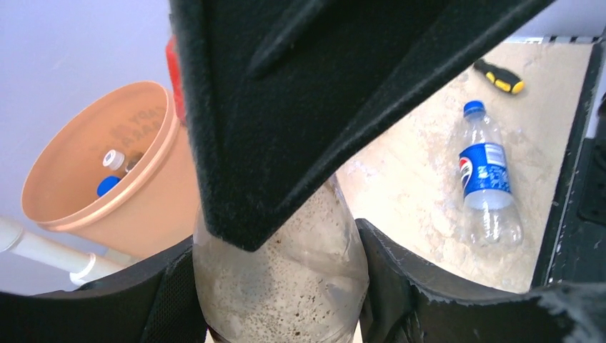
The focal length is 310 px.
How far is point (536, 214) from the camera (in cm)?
39.9
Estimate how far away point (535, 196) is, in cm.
41.1
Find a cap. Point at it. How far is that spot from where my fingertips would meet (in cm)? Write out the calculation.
Where the fingertips would meet: at (291, 224), depth ≈ 14.8 cm
Cap: at (110, 181), depth ≈ 36.3 cm
Forward = object depth − fingertip depth = 36.3 − 14.8 = 21.5 cm
Right of the fingertips ≈ -22.8 cm
Down from the fingertips ≈ -1.5 cm
Total distance = √(forward² + right² + down²) = √(21.5² + (-22.8)² + (-1.5)²) = 31.4 cm
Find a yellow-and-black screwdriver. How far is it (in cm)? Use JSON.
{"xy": [502, 78], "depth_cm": 50.5}
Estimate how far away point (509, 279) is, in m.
0.370
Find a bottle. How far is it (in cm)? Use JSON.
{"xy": [493, 224], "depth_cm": 36.9}
